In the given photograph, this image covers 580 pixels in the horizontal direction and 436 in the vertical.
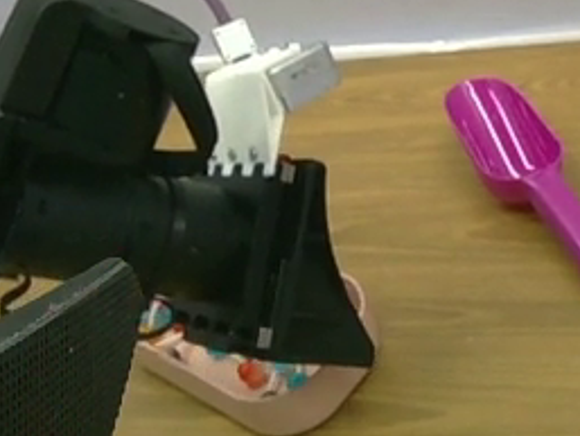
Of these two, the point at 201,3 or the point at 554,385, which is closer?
the point at 554,385

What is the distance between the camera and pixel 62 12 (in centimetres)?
34.7

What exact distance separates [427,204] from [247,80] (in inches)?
9.81

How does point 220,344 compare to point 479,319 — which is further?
point 479,319

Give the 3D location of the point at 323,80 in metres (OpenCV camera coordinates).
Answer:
(0.018, -0.070, 0.450)

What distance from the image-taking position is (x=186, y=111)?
393mm

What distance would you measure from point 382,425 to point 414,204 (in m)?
0.188

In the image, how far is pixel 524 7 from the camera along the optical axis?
759 millimetres

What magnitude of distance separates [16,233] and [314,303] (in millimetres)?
150

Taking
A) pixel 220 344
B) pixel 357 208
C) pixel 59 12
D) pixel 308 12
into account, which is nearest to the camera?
pixel 59 12

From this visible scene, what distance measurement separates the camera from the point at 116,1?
365 millimetres

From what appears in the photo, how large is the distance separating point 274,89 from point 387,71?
38.0 cm

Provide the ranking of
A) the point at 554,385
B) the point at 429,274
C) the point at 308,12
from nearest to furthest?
the point at 554,385 < the point at 429,274 < the point at 308,12

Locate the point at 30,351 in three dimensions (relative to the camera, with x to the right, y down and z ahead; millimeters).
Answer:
(-32, 16, 117)

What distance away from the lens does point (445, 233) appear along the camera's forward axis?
0.611 metres

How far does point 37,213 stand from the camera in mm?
375

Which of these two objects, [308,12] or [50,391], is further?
[308,12]

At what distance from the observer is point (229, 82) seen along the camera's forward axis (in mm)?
433

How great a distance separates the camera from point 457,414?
0.500 m

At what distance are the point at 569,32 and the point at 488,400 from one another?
15.23 inches

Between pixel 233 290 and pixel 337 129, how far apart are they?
0.349 metres

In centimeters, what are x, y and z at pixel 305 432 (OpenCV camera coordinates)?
(1.1, 12.4, 53.0)

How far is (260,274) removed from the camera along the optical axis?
0.418m
